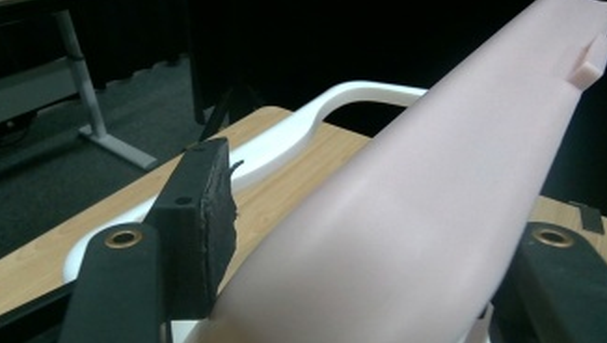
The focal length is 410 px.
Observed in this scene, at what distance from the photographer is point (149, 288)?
62 millimetres

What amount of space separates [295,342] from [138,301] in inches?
0.96

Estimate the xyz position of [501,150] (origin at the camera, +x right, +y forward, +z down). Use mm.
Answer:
(39, 82, -4)

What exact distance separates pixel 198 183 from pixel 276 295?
3.6 cm

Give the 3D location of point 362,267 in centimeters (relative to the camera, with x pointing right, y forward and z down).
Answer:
(0.9, 6.2, 1.5)

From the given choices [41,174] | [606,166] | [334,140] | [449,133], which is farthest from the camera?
[41,174]

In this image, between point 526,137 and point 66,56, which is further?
point 66,56

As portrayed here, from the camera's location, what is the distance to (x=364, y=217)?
0.220 ft

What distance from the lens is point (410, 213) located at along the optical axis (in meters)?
0.07

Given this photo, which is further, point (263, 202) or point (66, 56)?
point (66, 56)

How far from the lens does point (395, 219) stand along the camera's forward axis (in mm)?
67

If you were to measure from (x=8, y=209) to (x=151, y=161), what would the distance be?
53.8 centimetres

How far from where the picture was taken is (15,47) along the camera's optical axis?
64.14 inches

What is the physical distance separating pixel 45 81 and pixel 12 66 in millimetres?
238

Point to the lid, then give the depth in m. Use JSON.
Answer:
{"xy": [410, 217], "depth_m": 0.067}

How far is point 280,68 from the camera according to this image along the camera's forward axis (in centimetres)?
135.3

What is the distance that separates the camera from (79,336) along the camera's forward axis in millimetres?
53

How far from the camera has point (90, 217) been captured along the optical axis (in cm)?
45.7
